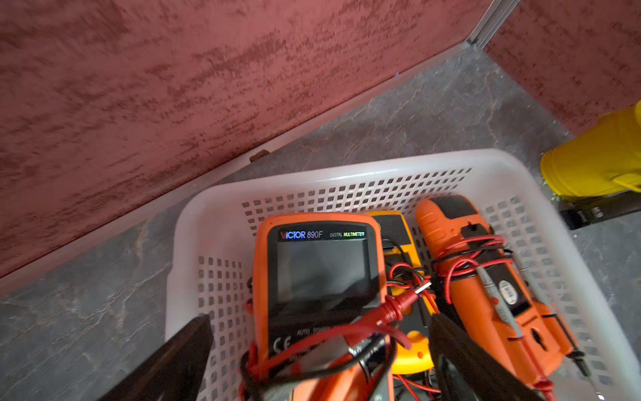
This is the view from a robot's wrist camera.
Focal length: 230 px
[request] Should the TCP slide left or right to align with the white perforated basket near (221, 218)?
[reply] left
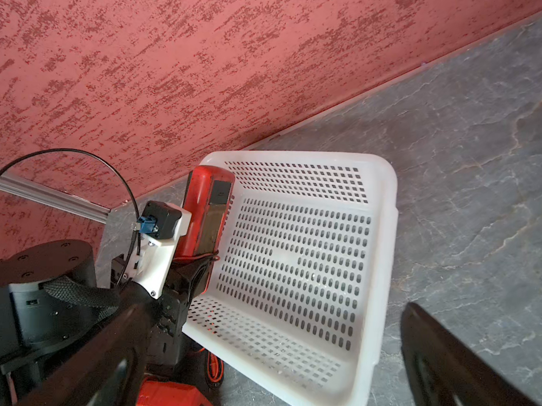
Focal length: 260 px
[request] Should the TCP slide left or right to align with the basket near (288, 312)?
[reply] right
